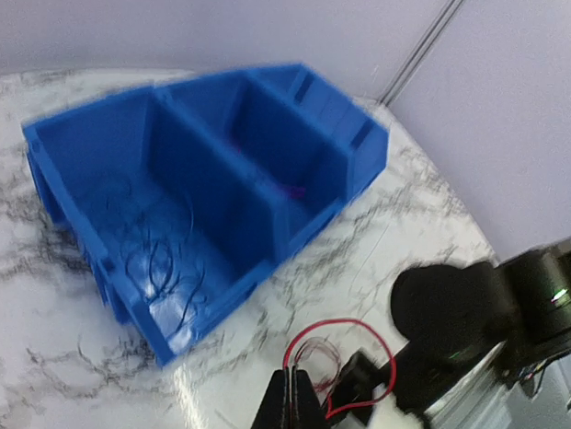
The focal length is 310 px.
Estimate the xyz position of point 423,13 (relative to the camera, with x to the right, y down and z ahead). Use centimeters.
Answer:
(37.2, -54.8, 66.6)

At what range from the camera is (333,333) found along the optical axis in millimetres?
339

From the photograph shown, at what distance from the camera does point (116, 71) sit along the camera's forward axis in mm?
478

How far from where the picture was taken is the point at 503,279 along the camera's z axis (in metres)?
0.15

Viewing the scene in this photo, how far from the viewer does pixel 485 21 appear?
602 mm

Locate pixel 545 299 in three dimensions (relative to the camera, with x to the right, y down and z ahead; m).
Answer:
(0.187, 0.060, 0.162)

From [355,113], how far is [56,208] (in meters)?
0.45

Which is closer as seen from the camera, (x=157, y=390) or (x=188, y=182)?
(x=157, y=390)

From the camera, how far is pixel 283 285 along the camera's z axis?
35.5 centimetres

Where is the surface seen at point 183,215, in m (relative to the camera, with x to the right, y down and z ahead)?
(-0.118, 0.001, 0.347)

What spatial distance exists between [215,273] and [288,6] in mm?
551

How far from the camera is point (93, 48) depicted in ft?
1.48

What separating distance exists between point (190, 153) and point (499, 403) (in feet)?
1.94

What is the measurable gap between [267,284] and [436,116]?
72.6 cm

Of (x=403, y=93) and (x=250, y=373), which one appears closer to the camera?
(x=250, y=373)

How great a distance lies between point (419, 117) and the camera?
83.2 centimetres

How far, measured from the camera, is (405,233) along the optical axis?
20.35 inches

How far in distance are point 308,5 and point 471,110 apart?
19.41 inches

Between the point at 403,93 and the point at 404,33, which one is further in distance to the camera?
the point at 403,93

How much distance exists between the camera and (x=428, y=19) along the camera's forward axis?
0.69 metres

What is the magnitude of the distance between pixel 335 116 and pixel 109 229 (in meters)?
0.40

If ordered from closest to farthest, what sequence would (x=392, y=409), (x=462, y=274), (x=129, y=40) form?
1. (x=462, y=274)
2. (x=392, y=409)
3. (x=129, y=40)

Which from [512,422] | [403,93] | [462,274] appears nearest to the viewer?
[462,274]
